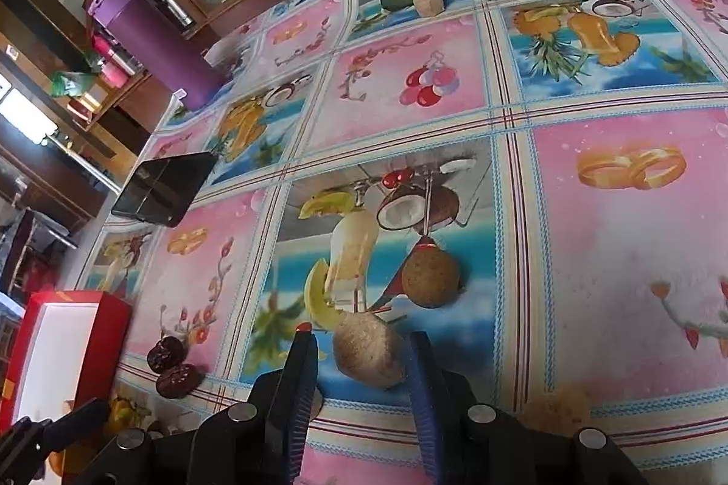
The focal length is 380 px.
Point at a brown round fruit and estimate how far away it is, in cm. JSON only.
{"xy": [431, 271], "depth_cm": 13.1}
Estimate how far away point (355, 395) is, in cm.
14.2
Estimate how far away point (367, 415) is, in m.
0.136
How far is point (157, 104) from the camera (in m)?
1.386
